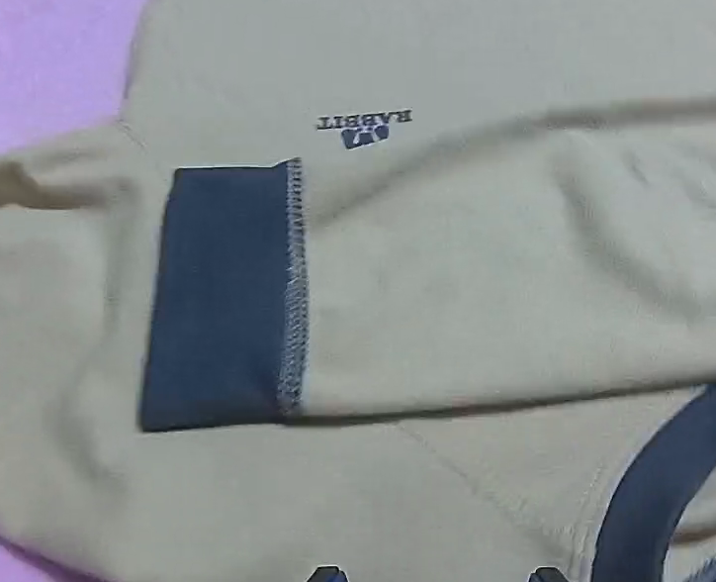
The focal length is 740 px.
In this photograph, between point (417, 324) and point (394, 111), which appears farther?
point (394, 111)

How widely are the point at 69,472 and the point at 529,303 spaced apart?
135 millimetres

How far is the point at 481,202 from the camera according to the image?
0.231m

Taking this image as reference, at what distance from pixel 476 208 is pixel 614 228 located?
0.044 m

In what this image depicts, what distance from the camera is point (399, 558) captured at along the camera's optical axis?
161mm

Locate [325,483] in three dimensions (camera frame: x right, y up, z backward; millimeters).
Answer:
(-8, -47, -175)

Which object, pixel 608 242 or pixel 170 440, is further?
pixel 608 242

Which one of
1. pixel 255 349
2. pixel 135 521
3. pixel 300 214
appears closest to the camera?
pixel 135 521

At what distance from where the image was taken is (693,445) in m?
0.170

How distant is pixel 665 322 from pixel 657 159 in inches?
2.88

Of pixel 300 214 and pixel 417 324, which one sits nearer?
pixel 417 324

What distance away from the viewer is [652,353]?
0.191 m

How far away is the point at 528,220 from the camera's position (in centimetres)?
22.5

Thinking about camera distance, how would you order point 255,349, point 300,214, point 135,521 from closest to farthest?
1. point 135,521
2. point 255,349
3. point 300,214

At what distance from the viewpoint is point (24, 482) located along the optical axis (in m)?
0.181

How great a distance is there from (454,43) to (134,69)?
0.136 meters

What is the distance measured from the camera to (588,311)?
202 mm

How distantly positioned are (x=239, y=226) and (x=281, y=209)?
0.014 metres

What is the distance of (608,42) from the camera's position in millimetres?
292

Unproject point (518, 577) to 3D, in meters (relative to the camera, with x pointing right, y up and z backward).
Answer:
(0.036, -0.065, -0.156)

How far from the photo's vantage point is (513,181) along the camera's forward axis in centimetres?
23.7

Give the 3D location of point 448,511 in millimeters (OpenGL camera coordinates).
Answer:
(21, -52, -168)

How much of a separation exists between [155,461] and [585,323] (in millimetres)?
123
